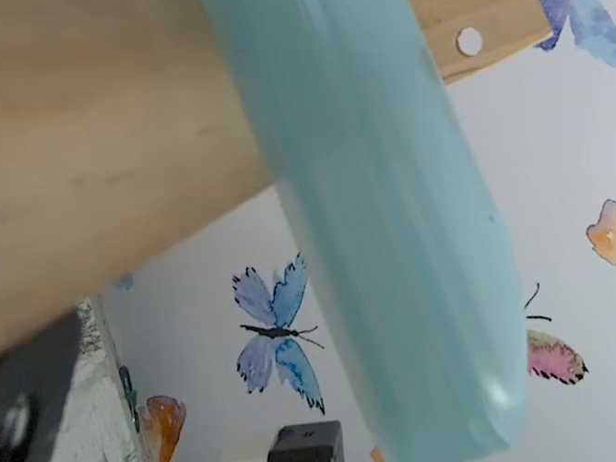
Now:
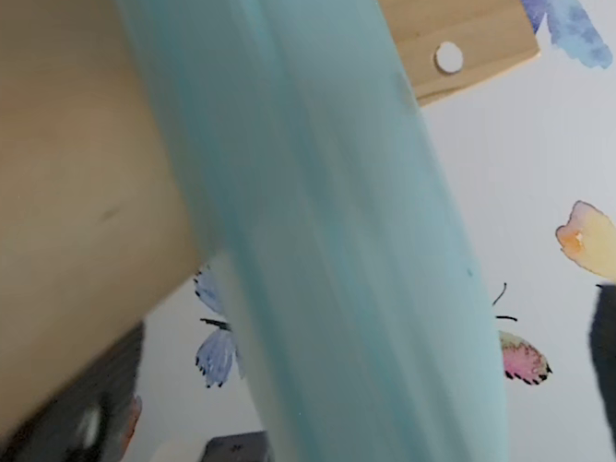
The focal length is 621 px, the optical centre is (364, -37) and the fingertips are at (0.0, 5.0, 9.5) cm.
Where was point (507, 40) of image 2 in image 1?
[521, 22]
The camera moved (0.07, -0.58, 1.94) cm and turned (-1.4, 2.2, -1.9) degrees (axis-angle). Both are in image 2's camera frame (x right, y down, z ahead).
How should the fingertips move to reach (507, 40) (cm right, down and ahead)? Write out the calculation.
Match in image 1: (521, 22)
Lens distortion: small
With the camera's turn undone = (521, 22) rotated by (1.4, -2.2, 1.9) degrees = (494, 11)
Shift in y = 11 - 40 = -29 px
Pixels from centre = 11 - (-37) = 48 px
Depth = (focal length * move down - pixels from centre * move ahead) / shift = (621 * (-0.58) - 48 * 1.94) / (-29) = (-360.18 - 93.12) / (-29) = -453.3 / (-29) = 15.6 cm
Right of the camera = (x - centre x) * depth / focal length = (507 - 364) * 15.6 / 621 = 3.6 cm
Down from the camera = (y - centre y) * depth / focal length = (40 - (-37)) * 15.6 / 621 = 1.9 cm
Offset = (right, down, depth) - fingertips = (3.6, 1.9, 15.6) - (0.0, 5.0, 9.5) = (3.6, -3.1, 6.1) cm
Between the fingers? no
